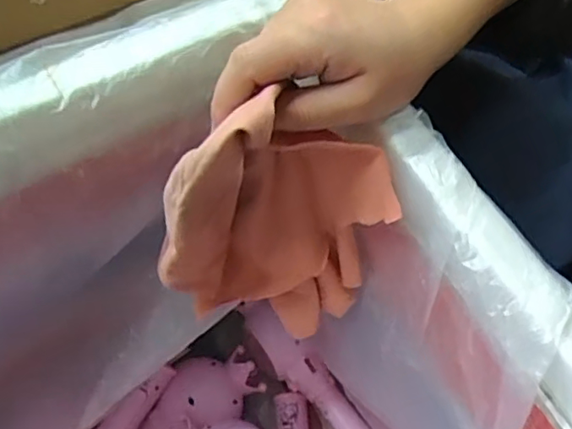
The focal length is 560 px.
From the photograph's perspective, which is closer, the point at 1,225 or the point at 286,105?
the point at 286,105

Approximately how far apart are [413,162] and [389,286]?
0.275ft

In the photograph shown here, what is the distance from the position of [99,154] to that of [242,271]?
11.3cm

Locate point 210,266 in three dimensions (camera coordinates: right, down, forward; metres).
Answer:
(-0.045, 0.031, 0.334)

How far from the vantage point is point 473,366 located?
0.957 ft

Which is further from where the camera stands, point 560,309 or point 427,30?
point 427,30

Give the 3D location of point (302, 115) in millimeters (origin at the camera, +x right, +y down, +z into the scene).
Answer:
(8, -48, 269)

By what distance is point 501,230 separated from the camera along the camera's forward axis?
0.264 meters

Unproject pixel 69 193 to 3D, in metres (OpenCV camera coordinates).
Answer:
(-0.129, -0.012, 0.331)

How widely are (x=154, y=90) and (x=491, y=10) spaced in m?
0.188

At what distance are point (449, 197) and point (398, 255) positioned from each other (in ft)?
0.171

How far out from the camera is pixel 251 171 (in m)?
0.303

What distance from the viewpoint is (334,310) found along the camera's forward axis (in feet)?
1.210

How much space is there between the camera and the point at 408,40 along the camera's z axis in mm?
273

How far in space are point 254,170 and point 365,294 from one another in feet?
0.384

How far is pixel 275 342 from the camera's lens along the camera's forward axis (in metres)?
0.578

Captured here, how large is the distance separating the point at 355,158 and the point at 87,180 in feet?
0.524

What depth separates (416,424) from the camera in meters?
0.348

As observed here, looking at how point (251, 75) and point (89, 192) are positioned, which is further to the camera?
point (89, 192)

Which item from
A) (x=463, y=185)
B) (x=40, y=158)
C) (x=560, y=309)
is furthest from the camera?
(x=40, y=158)

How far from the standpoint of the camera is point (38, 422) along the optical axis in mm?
419

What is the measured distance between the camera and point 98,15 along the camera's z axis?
0.359 m

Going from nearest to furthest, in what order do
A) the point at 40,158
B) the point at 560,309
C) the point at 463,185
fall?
the point at 560,309 → the point at 463,185 → the point at 40,158
